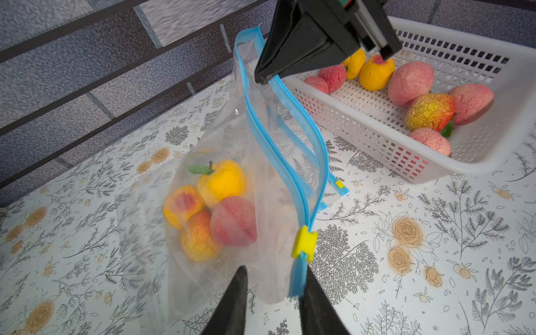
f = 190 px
- the small yellow plastic slider at (300,242) left or right of hand: right
- Vertical TCP aim correction toward the small yellow plastic slider at (300,242) (wrist cam): up
